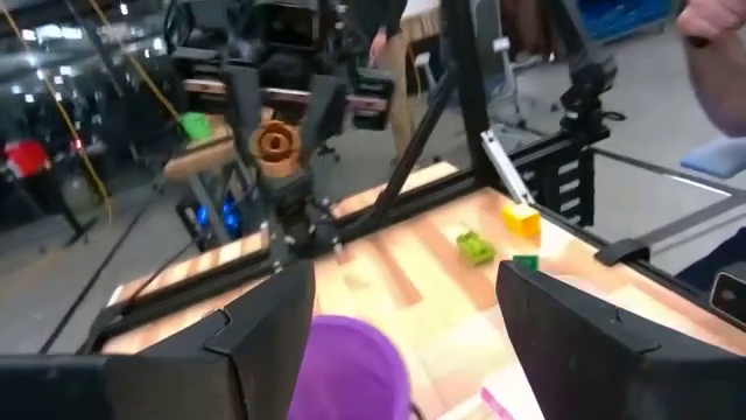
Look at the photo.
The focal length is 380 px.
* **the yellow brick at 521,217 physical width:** 5.2 centimeters
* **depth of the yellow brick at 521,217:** 55.0 centimeters
